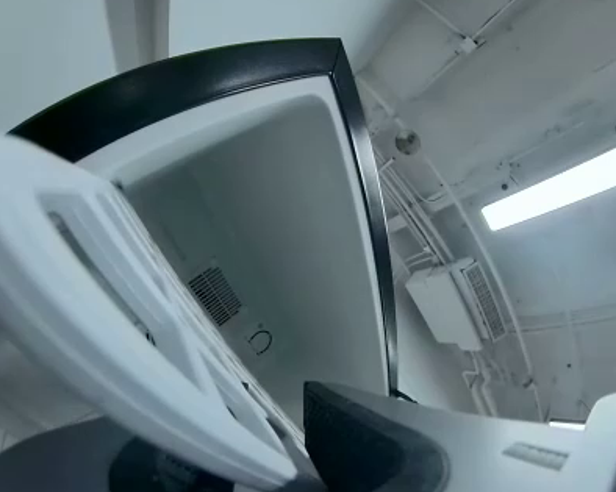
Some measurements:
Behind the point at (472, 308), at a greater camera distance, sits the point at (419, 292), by 32 cm.
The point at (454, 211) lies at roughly 199 cm from the camera.
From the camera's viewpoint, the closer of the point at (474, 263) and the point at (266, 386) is the point at (266, 386).
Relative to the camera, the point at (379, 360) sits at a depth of 23 cm.
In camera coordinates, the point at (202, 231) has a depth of 28 cm.
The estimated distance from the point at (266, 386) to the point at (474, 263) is 203 cm.
